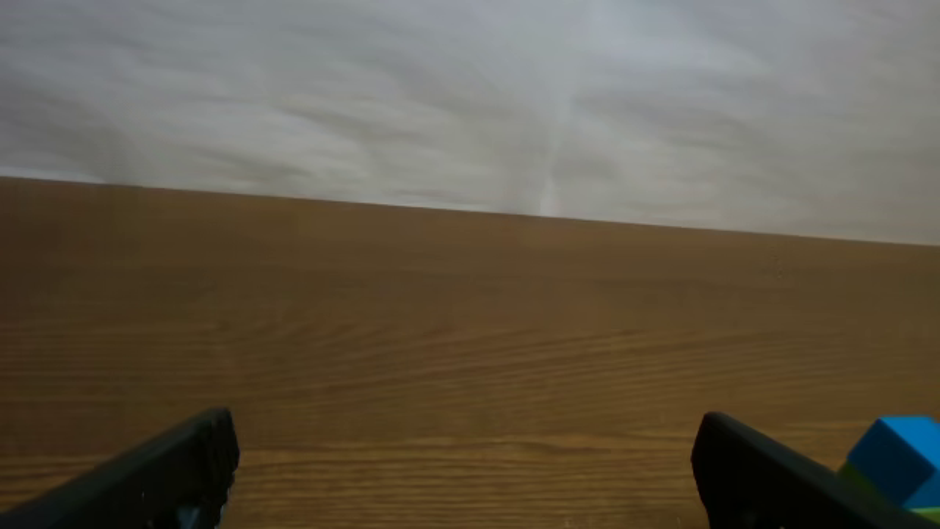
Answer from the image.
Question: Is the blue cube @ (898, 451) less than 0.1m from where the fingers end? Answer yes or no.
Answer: no

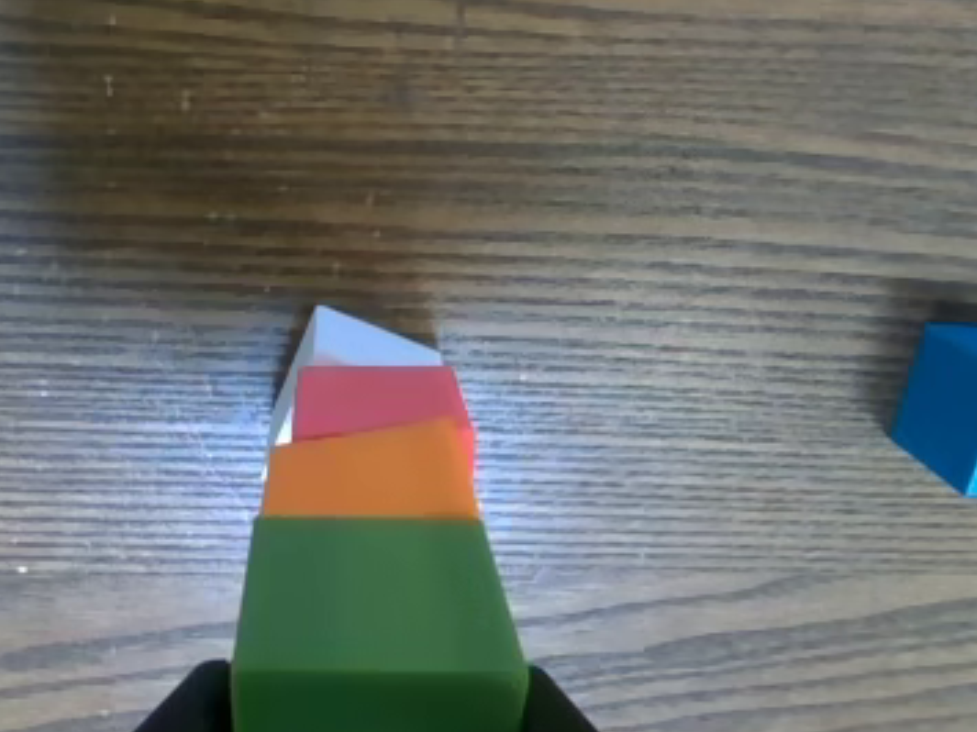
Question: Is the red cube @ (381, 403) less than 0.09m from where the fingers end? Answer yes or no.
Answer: yes

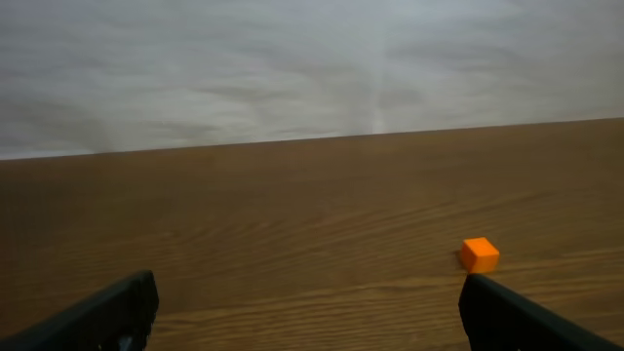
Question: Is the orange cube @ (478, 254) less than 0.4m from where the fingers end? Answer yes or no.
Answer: yes

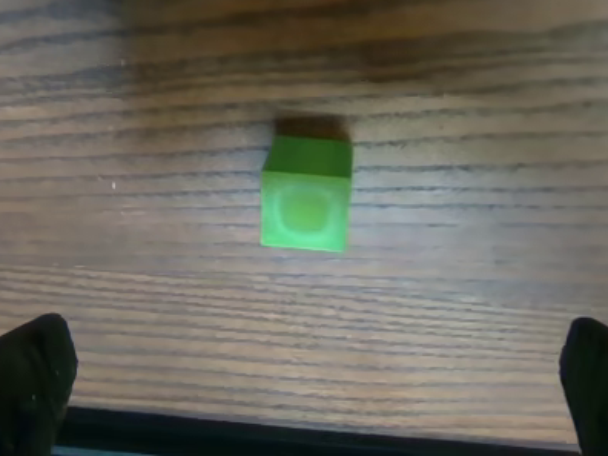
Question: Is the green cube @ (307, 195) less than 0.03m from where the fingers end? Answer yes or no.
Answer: no

